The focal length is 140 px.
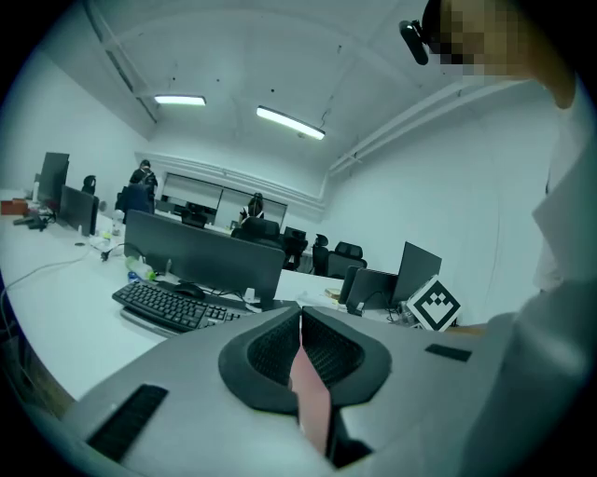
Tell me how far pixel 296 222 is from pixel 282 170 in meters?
1.404

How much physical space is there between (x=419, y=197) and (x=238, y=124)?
380.0 centimetres

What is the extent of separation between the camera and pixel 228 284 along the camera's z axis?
563 mm

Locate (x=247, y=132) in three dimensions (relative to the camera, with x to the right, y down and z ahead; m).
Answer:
(-1.330, -2.688, 2.953)

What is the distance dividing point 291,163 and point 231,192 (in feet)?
5.662

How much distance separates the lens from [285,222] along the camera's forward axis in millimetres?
3713

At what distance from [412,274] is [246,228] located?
4.409ft

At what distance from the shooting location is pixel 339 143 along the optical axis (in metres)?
2.736

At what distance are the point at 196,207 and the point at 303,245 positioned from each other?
2.196 metres

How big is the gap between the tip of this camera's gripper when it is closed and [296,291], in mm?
796

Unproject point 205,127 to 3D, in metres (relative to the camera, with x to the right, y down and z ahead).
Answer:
(-2.450, -2.898, 2.670)

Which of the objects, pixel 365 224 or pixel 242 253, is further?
pixel 365 224

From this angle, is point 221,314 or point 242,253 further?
point 242,253

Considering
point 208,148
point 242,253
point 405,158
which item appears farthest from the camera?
point 208,148

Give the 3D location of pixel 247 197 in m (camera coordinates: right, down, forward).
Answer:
(-1.383, -1.071, 3.504)

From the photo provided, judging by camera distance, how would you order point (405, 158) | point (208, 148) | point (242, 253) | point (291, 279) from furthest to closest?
point (208, 148), point (405, 158), point (291, 279), point (242, 253)

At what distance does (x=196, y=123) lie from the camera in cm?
257.8

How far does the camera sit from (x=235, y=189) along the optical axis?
3.402 m

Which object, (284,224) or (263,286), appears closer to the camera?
(263,286)

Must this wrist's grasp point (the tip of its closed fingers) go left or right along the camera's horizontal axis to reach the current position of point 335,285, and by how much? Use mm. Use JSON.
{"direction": "right", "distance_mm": 298}

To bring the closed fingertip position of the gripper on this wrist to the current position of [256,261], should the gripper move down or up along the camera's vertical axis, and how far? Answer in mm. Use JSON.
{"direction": "down", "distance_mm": 45}

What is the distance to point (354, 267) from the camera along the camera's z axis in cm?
75.7

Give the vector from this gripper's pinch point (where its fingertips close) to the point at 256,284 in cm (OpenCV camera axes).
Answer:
(-20.0, 15.3, 48.6)

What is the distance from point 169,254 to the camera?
48.3 cm

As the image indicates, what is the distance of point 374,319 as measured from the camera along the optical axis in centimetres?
67.4

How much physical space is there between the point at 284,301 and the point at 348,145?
3.336 m

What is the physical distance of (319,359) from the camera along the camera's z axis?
0.262ft
